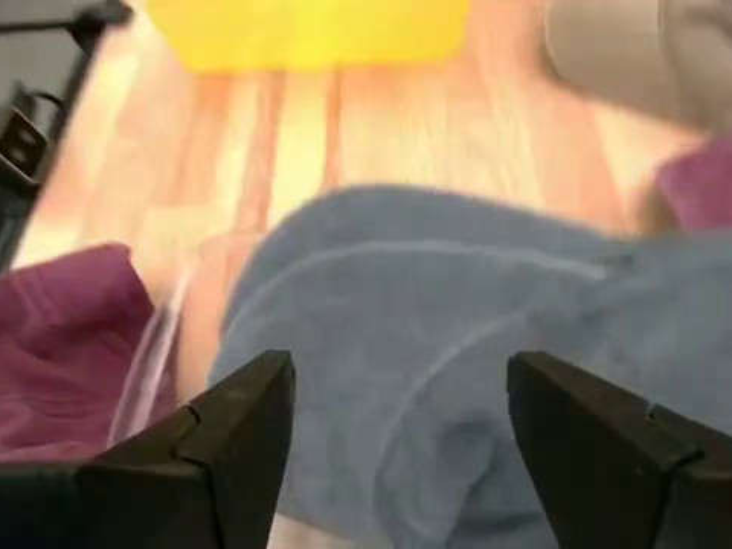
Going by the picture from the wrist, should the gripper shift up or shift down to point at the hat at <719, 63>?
Up.
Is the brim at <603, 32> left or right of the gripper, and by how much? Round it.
7 inches right.
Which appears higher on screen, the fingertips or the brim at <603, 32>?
The brim at <603, 32>.
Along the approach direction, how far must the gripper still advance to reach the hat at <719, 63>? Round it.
10 inches.
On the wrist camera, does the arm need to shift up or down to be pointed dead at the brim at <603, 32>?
Up.
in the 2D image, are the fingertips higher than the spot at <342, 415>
Yes.
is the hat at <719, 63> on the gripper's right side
Yes.
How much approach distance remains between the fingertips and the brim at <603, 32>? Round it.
11 inches.
